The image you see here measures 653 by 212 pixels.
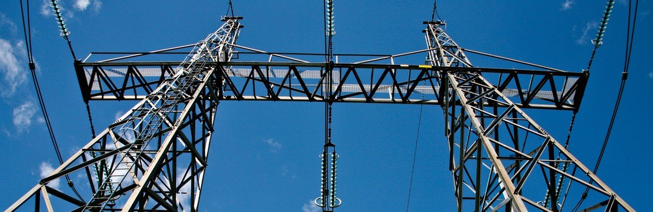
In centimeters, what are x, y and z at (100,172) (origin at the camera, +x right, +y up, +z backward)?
(-547, -162, -1199)

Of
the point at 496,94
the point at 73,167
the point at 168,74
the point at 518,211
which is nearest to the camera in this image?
the point at 518,211

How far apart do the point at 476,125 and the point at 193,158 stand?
8005mm

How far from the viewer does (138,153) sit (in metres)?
11.5

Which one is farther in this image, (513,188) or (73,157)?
(73,157)

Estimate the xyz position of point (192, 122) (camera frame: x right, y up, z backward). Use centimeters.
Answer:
(-422, -53, -1553)

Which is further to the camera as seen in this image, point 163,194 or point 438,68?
point 438,68

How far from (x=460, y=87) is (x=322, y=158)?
4.92 m

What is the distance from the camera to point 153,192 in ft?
35.7

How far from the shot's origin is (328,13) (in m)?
15.0

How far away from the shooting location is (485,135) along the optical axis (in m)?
11.6

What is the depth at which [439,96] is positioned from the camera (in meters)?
18.6

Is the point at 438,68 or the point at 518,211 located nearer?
the point at 518,211

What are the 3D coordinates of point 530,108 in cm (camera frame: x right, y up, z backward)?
(758, -8, -1833)

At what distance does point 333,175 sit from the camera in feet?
51.1

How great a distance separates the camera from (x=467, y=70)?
1639 centimetres

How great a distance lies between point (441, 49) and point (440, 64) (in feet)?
2.79

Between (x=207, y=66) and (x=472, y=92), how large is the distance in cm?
883

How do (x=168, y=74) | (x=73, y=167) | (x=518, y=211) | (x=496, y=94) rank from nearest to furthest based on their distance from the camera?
1. (x=518, y=211)
2. (x=73, y=167)
3. (x=496, y=94)
4. (x=168, y=74)

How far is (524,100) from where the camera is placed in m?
18.2

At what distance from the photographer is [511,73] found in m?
17.3

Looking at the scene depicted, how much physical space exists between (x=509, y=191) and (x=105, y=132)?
32.2ft

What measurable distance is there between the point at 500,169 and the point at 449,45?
31.8ft
